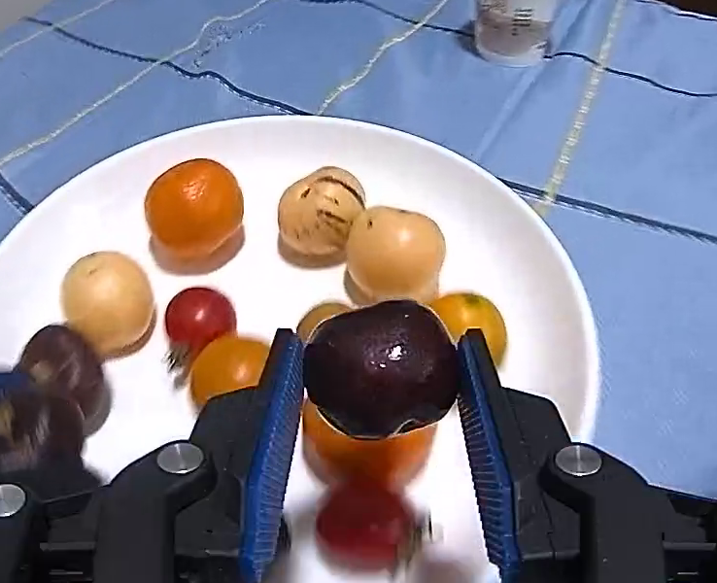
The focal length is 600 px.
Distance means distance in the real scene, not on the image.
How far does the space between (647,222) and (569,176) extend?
2.13 inches

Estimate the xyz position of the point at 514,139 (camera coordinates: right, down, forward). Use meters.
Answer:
(0.096, -0.092, 0.350)

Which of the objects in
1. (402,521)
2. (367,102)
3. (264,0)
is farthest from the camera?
(264,0)

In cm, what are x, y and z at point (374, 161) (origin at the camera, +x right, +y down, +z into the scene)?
(0.8, -6.4, 29.2)

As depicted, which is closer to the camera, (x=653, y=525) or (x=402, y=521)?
(x=653, y=525)

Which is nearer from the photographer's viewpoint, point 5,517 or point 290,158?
point 5,517

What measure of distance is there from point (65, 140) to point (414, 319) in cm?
33.6

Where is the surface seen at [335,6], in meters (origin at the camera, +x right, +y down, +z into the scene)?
(-0.022, -0.247, 0.481)

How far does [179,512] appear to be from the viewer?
7.6 cm

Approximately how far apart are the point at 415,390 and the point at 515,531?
0.143 ft

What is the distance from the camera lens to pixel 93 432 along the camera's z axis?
21.8 centimetres

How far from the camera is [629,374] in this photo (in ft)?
0.772

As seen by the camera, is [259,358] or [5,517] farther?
[259,358]

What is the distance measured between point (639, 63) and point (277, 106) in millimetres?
282

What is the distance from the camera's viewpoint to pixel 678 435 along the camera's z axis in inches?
8.30

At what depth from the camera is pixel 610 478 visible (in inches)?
3.05

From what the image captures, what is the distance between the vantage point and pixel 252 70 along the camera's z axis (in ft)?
1.342

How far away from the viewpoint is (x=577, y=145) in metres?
0.342

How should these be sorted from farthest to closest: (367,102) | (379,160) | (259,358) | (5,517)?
(367,102)
(379,160)
(259,358)
(5,517)

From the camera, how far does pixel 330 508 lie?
17.6 cm

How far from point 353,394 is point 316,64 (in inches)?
13.88

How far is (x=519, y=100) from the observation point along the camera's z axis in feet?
1.242

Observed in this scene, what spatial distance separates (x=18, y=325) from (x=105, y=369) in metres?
0.046
